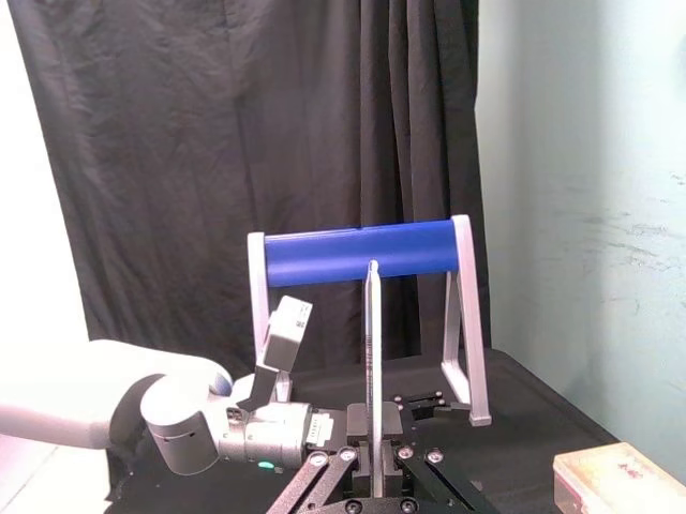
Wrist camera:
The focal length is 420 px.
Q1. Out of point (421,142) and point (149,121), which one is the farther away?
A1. point (149,121)

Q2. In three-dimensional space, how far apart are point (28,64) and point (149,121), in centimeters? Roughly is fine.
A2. 43 centimetres

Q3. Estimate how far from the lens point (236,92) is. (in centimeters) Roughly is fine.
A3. 120 centimetres

